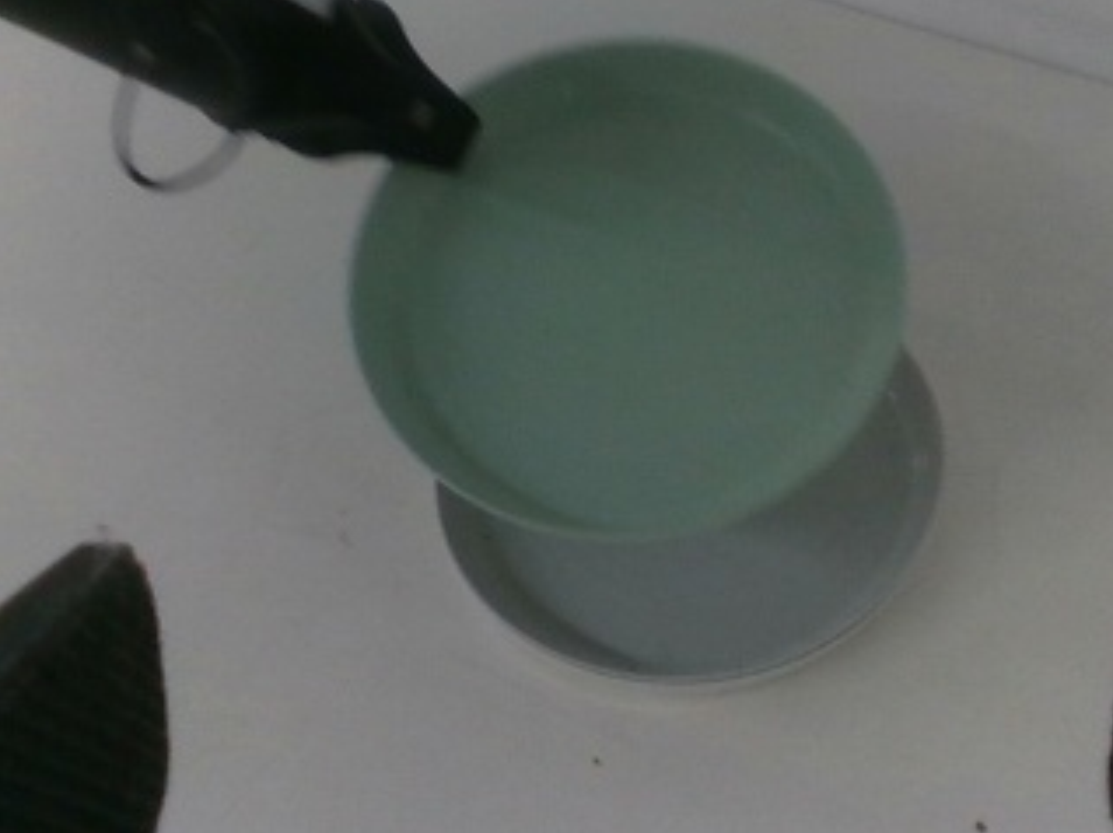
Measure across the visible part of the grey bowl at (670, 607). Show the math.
True span ≈ 16.2 cm
Edge pixels: (492, 610), (938, 492)
Span in the image = sqrt((938 - 492)^2 + (610 - 492)^2) = 461 px
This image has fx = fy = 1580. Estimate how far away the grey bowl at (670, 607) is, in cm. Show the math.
Depth = focal length * true span / span in the image = 1580 * 16.2 / 461 = 55.5 cm
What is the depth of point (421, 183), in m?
0.525
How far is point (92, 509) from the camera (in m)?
0.614
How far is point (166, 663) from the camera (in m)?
0.562
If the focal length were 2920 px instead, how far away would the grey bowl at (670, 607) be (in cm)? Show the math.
Depth = focal length * true span / span in the image = 2920 * 16.2 / 461 = 102.6 cm
